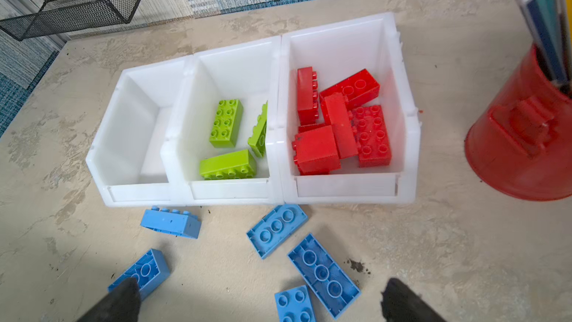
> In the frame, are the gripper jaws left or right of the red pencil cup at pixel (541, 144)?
left
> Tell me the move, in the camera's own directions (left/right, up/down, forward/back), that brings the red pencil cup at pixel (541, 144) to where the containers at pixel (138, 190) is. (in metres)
0.344 meters to the left, 0.048 meters down, 0.141 meters forward
